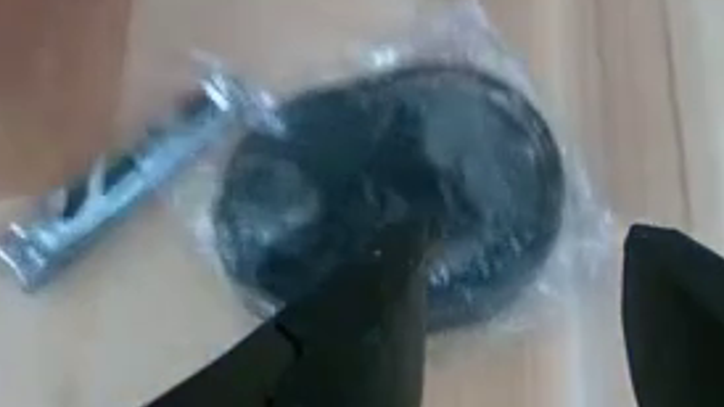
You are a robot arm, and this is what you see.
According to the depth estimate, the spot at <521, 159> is 23.5 centimeters from the camera.
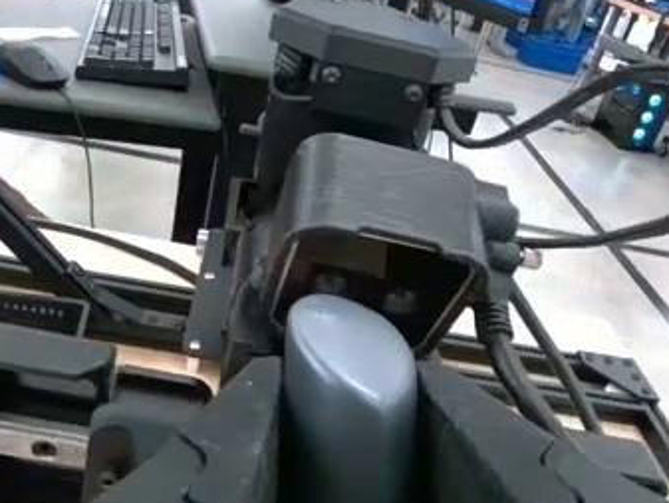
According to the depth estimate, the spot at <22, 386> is 15.0 centimeters from the camera.
